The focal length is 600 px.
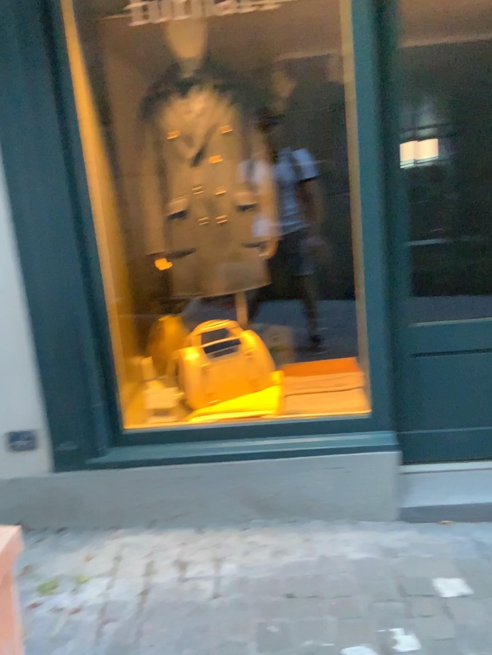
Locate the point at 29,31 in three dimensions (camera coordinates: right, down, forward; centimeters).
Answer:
(-71, -98, 196)

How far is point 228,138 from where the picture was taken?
2.53m

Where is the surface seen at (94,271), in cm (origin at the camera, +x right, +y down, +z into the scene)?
(-55, -20, 216)

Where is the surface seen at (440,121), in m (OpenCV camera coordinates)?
(0.69, -0.73, 2.10)

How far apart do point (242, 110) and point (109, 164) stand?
624 mm

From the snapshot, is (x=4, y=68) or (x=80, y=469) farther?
(x=80, y=469)

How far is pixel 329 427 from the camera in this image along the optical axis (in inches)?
89.7

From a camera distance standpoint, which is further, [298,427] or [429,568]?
[298,427]

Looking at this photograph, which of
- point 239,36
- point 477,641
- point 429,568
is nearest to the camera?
point 477,641

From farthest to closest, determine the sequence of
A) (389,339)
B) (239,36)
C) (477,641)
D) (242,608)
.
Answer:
(239,36), (389,339), (242,608), (477,641)

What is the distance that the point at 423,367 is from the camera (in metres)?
2.40

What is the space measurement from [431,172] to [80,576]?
1830mm

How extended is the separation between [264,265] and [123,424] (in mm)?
884

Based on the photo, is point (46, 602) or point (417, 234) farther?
point (417, 234)

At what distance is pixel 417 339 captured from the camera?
236 centimetres

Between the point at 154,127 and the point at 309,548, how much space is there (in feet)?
5.75

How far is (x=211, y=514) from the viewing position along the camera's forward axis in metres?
2.25

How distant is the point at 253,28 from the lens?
3.26 m

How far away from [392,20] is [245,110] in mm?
707

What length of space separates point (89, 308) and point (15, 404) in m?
0.44

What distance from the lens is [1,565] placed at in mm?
1124

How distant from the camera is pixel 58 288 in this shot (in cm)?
216

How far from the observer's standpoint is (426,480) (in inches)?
88.3
